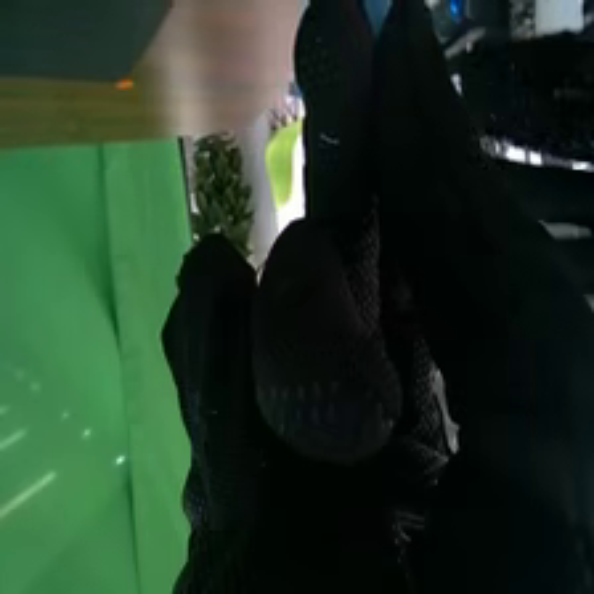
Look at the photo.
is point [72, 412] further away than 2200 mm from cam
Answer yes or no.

No

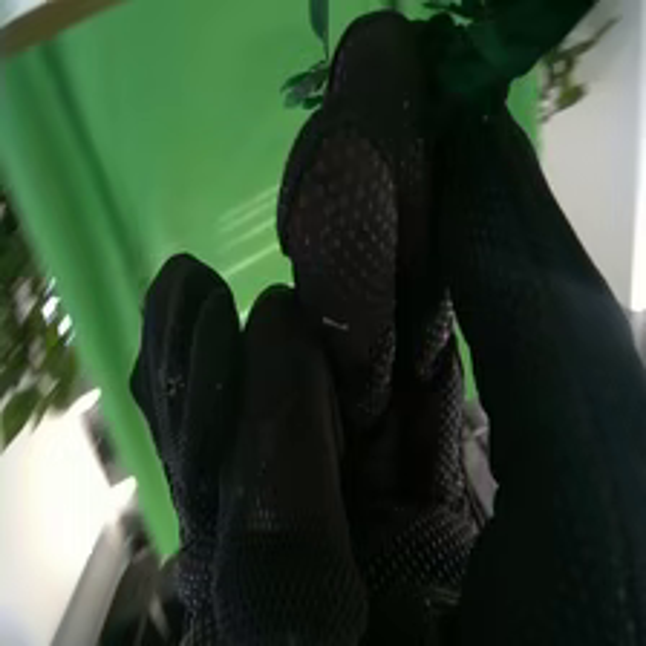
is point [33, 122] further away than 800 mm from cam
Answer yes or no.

Yes

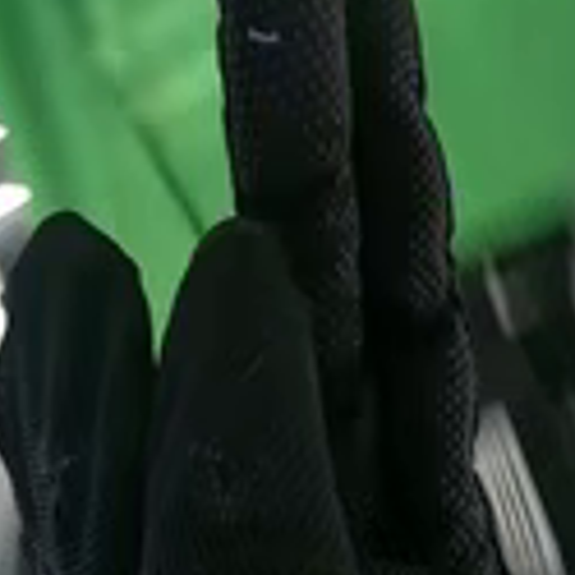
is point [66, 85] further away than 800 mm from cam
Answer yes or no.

Yes

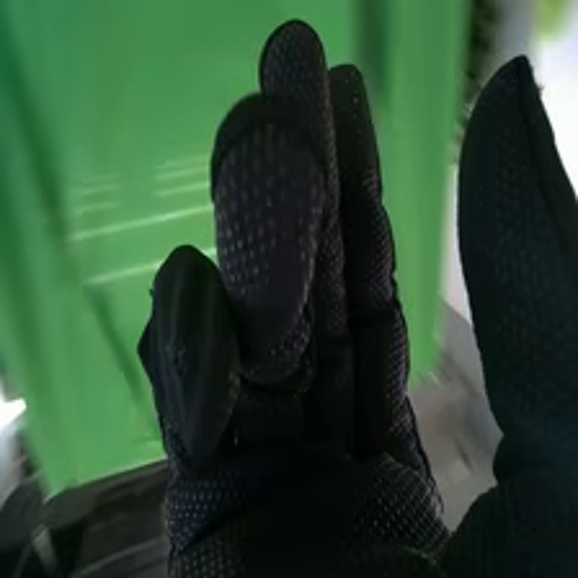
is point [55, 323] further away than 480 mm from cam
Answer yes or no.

Yes

